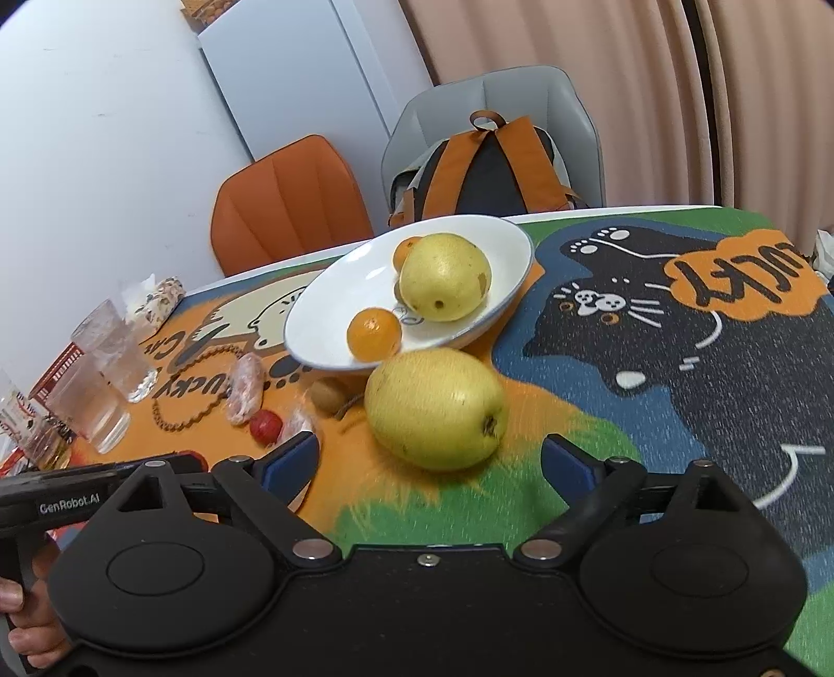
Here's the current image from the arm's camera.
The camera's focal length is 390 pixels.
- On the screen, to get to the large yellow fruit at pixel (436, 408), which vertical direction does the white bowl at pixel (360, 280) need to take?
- Down.
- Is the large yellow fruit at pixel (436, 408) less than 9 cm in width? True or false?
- True.
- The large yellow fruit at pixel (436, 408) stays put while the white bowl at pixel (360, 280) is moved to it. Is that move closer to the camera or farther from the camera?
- Closer.
